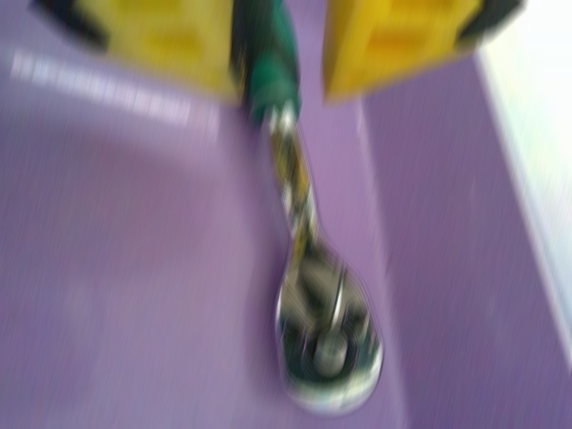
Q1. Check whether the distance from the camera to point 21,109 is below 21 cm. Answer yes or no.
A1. Yes

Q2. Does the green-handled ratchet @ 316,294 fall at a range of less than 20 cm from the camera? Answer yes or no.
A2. Yes

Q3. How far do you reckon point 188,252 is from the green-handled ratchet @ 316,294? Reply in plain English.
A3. That's roughly 4 cm.

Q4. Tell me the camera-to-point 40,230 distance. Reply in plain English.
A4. It's roughly 8 cm from the lens.

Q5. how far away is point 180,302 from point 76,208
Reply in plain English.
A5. Straight line: 4 cm.

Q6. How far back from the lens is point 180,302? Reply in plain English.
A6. 9 cm.

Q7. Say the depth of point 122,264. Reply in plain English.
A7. Maybe 9 cm.

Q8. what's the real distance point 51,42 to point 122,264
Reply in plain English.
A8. The distance is about 7 cm.

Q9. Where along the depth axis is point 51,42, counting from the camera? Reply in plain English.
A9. It's 10 cm away.

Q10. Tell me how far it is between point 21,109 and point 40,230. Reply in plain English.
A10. It comes to 3 cm.

